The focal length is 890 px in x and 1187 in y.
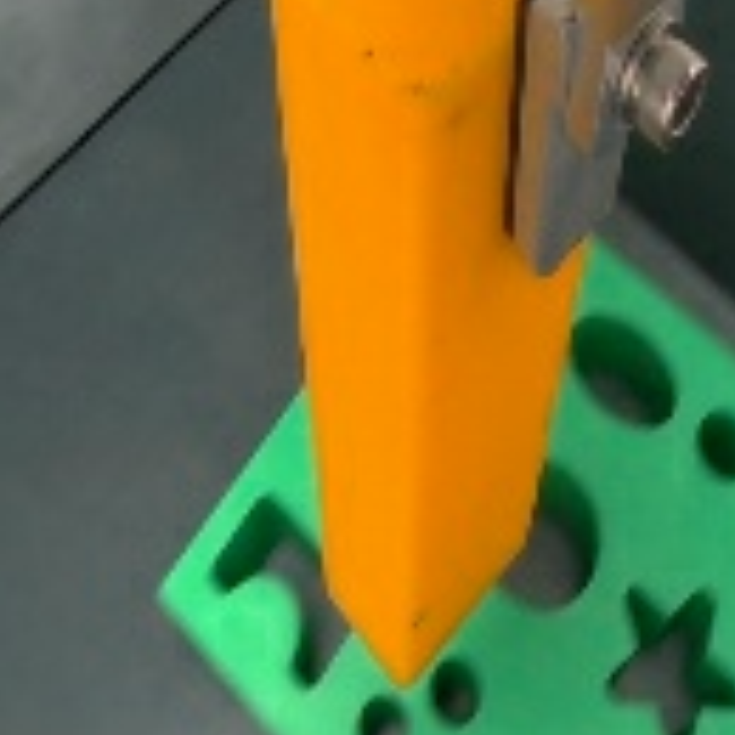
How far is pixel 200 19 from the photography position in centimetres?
56.0

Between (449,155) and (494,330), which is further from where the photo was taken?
(494,330)

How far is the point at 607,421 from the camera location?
40.0 cm

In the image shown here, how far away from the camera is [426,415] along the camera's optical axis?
16.0 centimetres

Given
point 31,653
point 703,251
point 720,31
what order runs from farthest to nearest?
point 703,251 > point 31,653 > point 720,31

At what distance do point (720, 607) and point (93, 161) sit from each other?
0.40 meters

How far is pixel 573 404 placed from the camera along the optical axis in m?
0.40

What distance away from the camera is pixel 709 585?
0.37m

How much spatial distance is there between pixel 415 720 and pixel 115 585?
0.550ft

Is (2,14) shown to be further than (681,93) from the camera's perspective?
Yes

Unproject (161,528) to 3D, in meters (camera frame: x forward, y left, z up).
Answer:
(0.455, 0.103, -0.060)

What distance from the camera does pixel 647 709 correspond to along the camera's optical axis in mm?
357

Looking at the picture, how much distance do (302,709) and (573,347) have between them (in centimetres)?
18.9

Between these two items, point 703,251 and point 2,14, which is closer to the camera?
point 703,251

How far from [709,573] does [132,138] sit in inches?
14.74

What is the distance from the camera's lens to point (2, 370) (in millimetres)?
493

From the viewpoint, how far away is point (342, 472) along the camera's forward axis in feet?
0.64

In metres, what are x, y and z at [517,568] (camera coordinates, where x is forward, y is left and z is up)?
(0.428, -0.073, -0.073)

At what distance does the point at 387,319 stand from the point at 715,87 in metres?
0.34

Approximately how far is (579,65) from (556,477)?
30.8 cm

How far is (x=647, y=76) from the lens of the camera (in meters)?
0.11

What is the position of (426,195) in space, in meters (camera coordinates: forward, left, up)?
(0.122, -0.008, 0.018)

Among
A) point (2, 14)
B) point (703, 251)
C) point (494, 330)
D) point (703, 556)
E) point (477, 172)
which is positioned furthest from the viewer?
point (2, 14)
